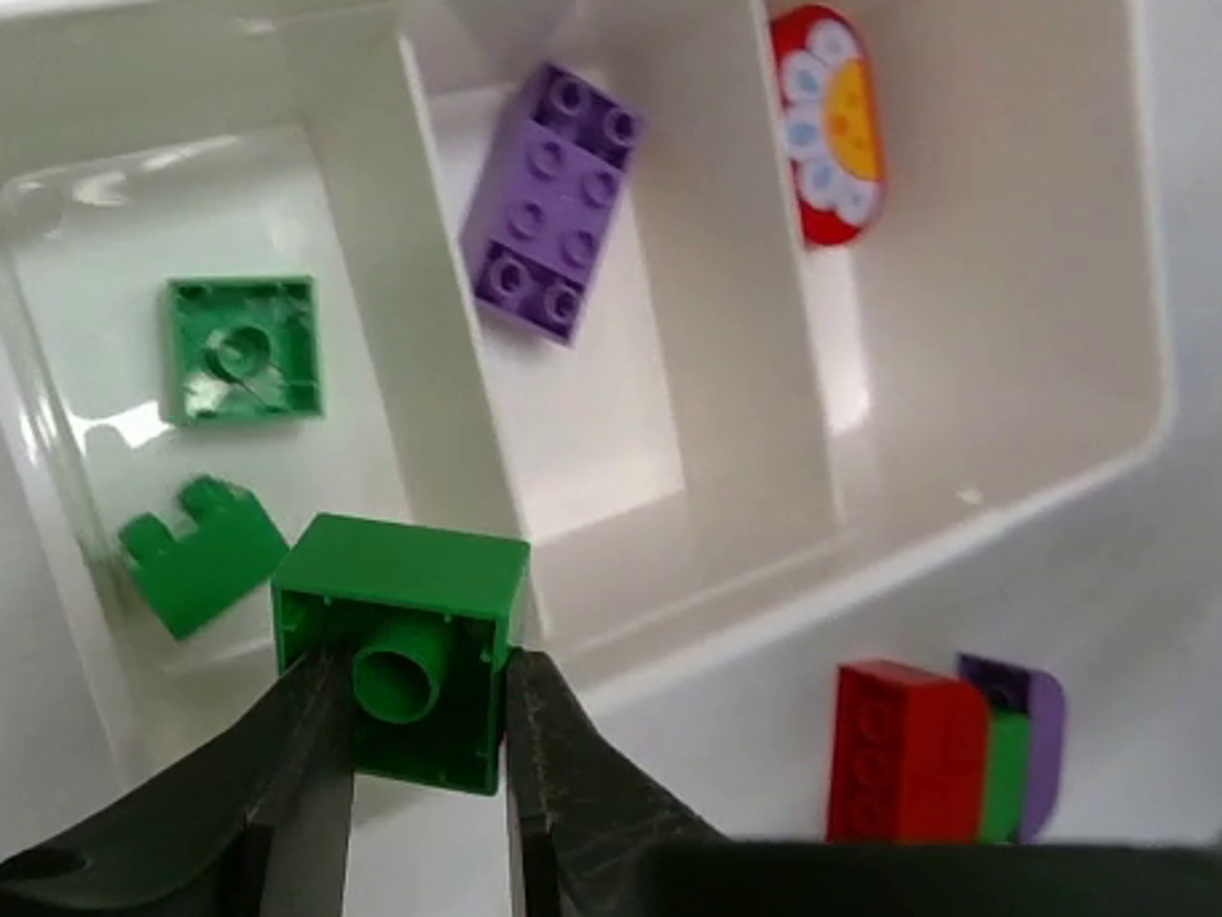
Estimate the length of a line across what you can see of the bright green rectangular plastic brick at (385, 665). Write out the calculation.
True size ~ 3.5 cm
Opposite edges: (371, 770), (406, 525)
Size in the image = sqrt((406 - 371)**2 + (770 - 525)**2) = 247 px
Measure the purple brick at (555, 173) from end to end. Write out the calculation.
True size ~ 5.9 cm
Opposite edges: (505, 315), (588, 85)
Size in the image = sqrt((588 - 505)**2 + (315 - 85)**2) = 245 px
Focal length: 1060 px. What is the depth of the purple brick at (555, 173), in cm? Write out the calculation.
Distance = focal length * true size / size in the image = 1060 * 5.9 / 245 = 25.5 cm
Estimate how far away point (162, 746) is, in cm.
21.5
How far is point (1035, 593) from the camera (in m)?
0.394
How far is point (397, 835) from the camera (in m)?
0.295
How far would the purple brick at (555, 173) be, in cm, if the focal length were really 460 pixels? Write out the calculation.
Distance = focal length * true size / size in the image = 460 * 5.9 / 245 = 11.1 cm
